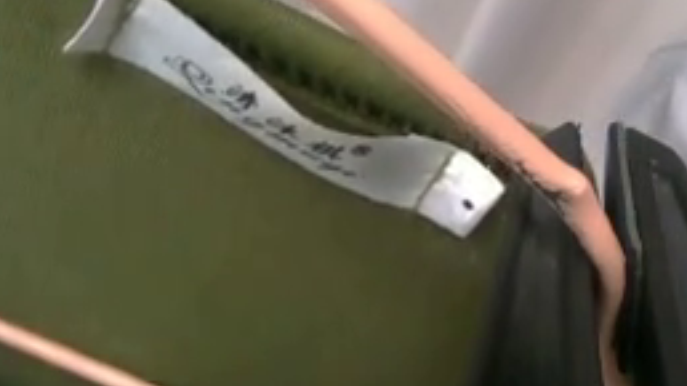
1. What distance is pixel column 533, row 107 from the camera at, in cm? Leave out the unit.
120.2
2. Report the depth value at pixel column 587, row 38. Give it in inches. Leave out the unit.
42.9
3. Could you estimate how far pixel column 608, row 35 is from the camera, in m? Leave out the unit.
1.066
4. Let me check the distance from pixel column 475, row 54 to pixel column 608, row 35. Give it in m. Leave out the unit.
0.219
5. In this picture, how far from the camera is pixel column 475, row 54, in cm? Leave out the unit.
122.7
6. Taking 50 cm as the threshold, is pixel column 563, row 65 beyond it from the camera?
Yes.
